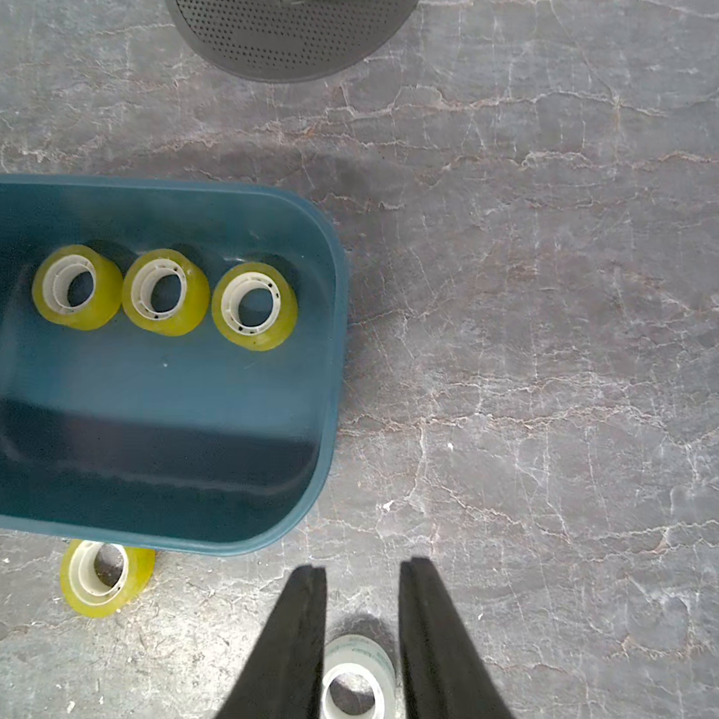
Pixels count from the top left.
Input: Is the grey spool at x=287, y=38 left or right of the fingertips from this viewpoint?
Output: left
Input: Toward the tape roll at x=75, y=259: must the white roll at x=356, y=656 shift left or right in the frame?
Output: left
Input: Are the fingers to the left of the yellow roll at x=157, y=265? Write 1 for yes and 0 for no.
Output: 0
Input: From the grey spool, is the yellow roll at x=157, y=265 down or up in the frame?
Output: down
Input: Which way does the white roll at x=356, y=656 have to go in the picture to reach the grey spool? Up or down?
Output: up
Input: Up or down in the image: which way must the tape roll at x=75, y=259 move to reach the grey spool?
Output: up
